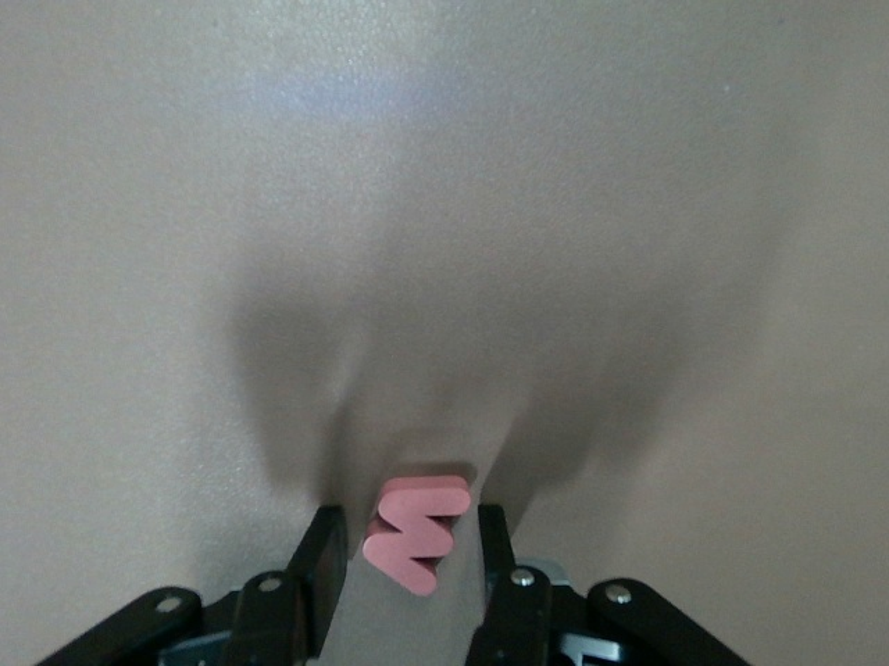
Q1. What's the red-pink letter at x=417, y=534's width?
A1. 0.9 in

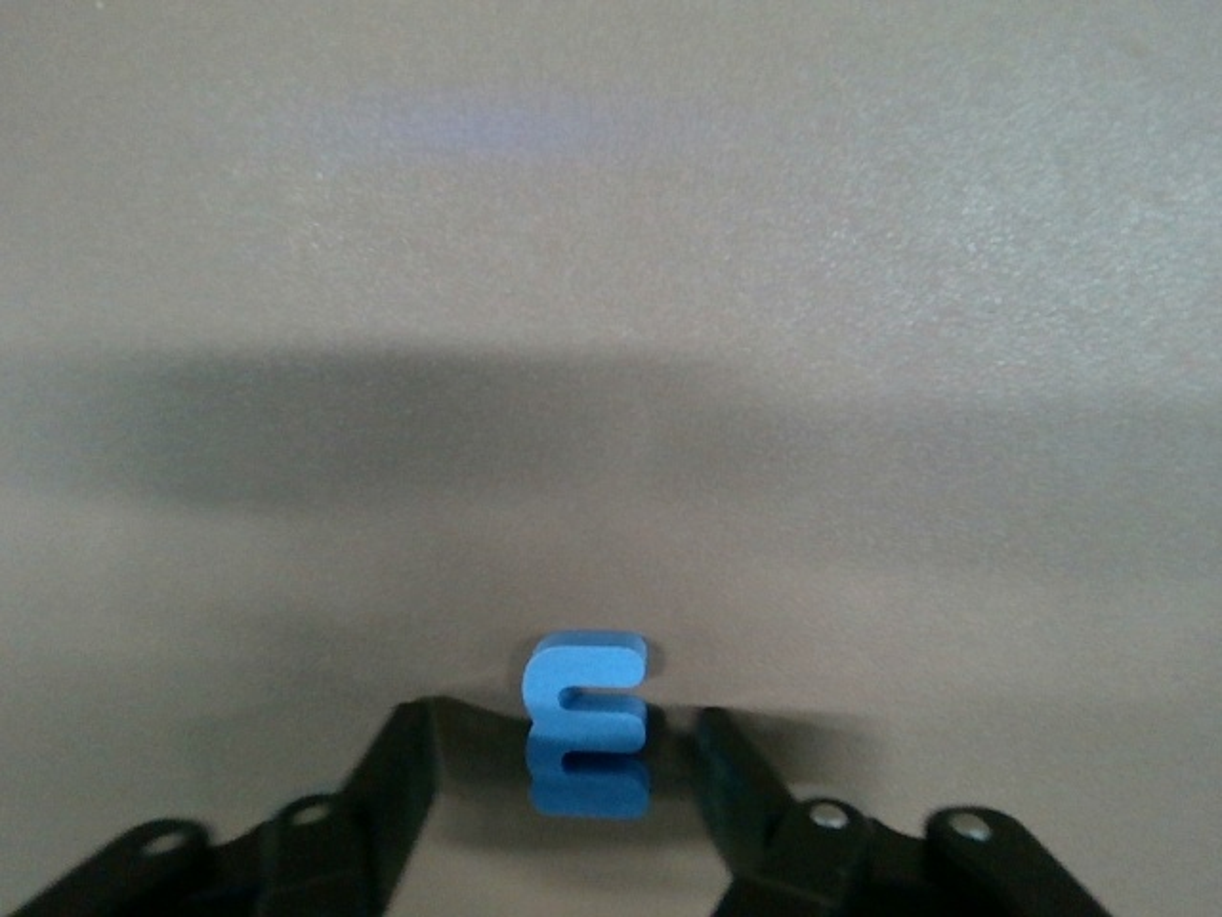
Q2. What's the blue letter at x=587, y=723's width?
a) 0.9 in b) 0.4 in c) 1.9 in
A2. a

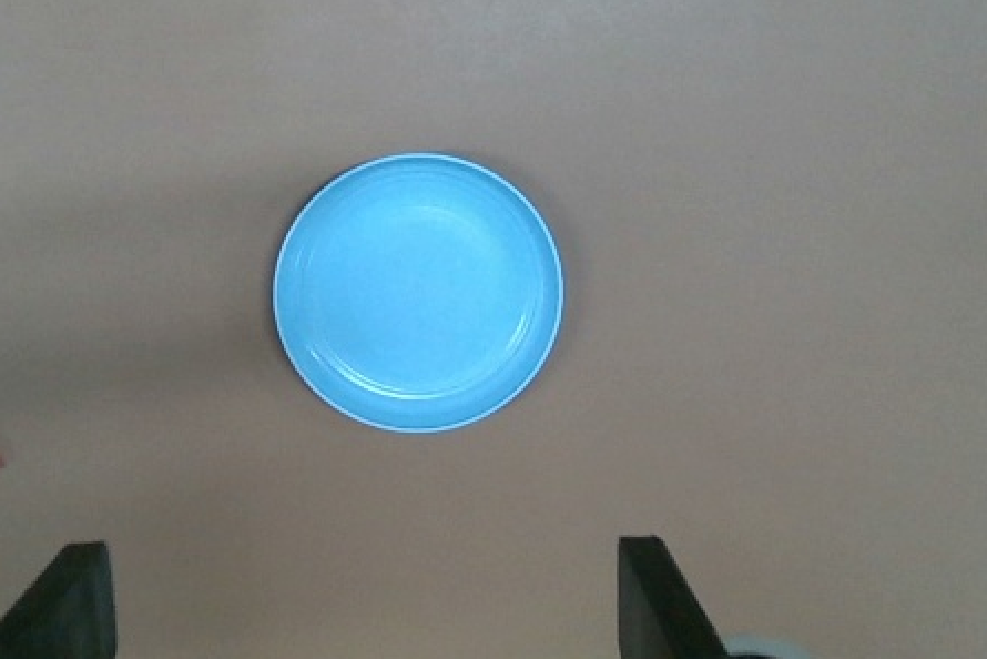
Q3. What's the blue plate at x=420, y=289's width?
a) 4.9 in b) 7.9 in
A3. b

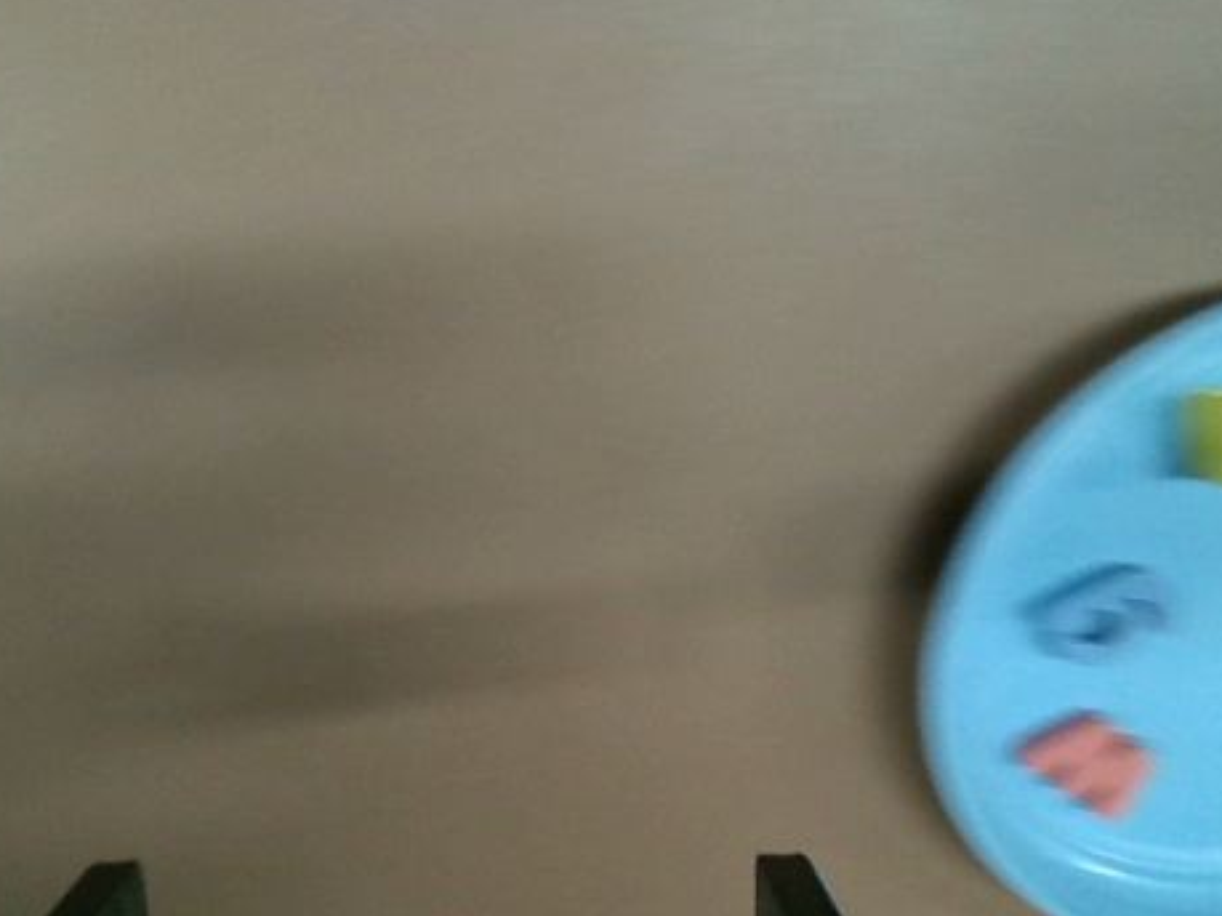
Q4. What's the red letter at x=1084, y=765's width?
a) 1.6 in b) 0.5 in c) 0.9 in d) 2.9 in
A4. c

